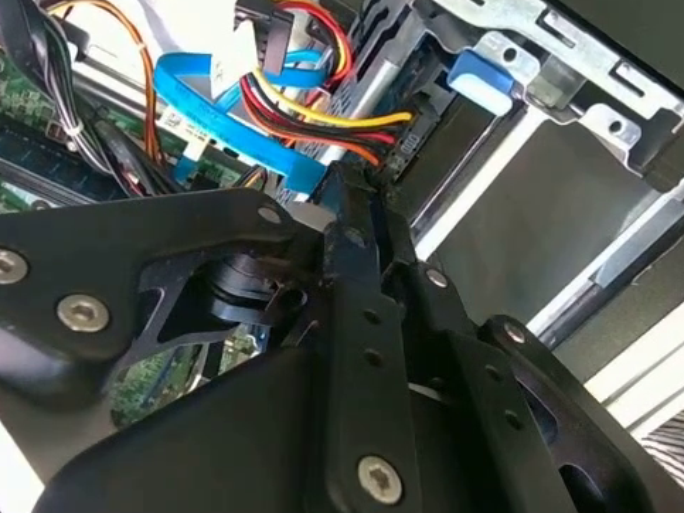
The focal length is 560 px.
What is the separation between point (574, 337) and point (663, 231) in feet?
0.129

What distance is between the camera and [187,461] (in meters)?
0.062

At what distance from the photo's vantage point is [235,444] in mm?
67

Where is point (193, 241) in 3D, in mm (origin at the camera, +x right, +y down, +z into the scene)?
(-25, -2, 93)

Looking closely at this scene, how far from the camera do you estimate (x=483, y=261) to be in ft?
0.845

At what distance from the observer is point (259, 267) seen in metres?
0.108

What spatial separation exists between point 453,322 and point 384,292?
2.2 centimetres

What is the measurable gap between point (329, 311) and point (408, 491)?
0.032 m

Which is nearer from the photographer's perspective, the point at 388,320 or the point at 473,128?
the point at 388,320

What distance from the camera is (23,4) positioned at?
6.66 inches

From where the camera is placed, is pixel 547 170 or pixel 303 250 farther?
pixel 547 170

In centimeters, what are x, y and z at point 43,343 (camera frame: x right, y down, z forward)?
(-3.4, 1.0, 6.3)

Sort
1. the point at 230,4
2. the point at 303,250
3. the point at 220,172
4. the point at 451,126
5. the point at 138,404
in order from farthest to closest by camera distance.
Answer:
the point at 138,404, the point at 220,172, the point at 230,4, the point at 451,126, the point at 303,250

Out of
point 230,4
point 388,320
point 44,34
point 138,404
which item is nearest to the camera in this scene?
point 388,320

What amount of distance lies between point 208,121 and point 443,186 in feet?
0.227

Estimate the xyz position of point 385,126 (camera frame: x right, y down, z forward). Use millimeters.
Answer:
(12, -35, 150)

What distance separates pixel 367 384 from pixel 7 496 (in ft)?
0.148

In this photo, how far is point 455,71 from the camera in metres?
0.137

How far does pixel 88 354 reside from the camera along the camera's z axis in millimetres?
65

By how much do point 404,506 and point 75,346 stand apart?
0.137 feet

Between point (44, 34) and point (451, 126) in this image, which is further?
point (44, 34)

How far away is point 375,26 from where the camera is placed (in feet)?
0.636

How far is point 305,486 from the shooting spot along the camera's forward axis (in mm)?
65
